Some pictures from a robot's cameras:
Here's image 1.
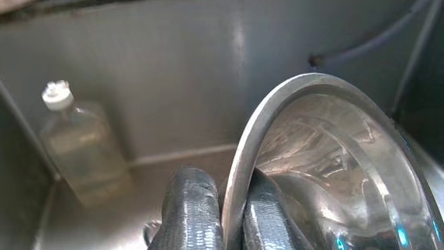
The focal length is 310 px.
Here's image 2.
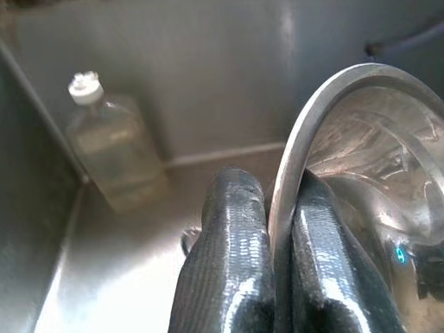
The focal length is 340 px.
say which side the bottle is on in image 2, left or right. Left
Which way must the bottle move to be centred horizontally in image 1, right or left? Right
